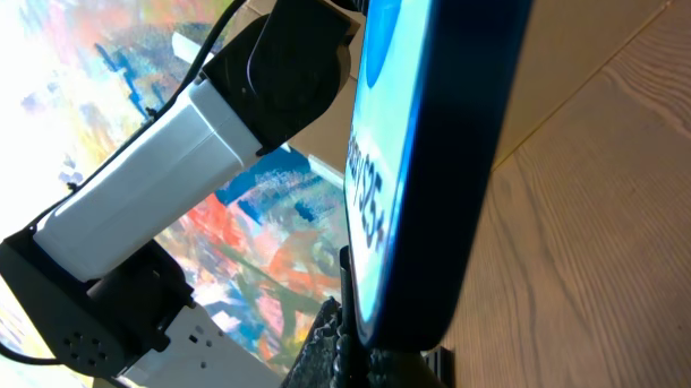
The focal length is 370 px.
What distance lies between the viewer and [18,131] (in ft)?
3.32

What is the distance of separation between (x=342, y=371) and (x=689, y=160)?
482 mm

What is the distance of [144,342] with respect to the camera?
11.10 inches

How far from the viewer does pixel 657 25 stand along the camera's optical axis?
1.824 feet

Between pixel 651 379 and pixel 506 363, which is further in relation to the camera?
pixel 506 363

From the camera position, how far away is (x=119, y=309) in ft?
0.91

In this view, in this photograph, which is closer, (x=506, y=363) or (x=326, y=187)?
(x=506, y=363)

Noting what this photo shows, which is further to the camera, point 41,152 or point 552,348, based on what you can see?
point 41,152

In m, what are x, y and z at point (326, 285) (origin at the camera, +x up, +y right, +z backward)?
(-0.272, -0.055, -1.094)

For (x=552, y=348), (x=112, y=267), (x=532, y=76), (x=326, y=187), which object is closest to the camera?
(x=112, y=267)

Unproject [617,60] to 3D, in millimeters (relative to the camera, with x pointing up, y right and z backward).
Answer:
(219, 447, -594)

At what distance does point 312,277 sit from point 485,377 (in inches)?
27.12

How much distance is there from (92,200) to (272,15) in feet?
0.55

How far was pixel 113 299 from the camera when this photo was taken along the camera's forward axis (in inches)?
10.83

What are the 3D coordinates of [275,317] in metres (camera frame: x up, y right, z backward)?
(-0.411, -0.231, -1.224)

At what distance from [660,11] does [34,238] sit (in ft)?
2.73

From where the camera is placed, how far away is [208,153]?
0.21 meters

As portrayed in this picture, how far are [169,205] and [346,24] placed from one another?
0.509 feet

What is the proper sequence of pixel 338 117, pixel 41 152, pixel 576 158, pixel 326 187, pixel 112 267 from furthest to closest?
pixel 41 152 > pixel 326 187 > pixel 338 117 > pixel 576 158 > pixel 112 267

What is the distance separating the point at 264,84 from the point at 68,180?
3.858ft

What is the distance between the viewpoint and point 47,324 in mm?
253

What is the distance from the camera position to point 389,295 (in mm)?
39

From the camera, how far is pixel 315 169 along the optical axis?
0.88 m
